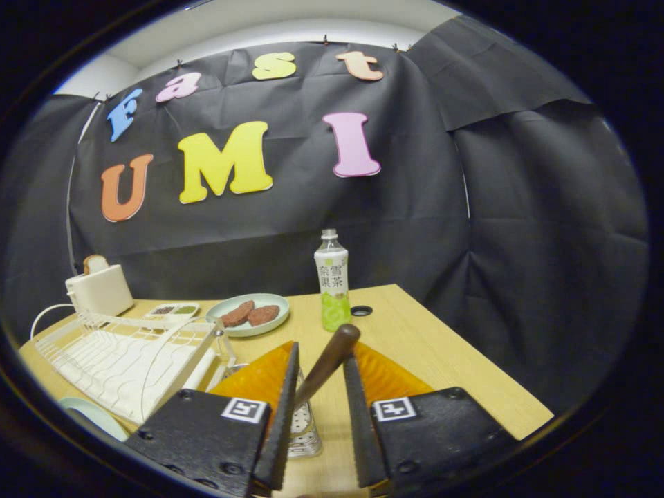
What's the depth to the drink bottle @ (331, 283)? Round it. 38 cm
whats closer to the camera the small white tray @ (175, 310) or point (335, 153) the small white tray @ (175, 310)
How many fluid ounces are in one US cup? 8 fluid ounces
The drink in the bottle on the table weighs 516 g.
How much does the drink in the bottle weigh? 516 g
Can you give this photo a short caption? Gripper at a kitchen-style table
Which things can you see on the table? Toaster, dish rack, plates, patties, bottle, small tray
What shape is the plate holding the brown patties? The plate is round.
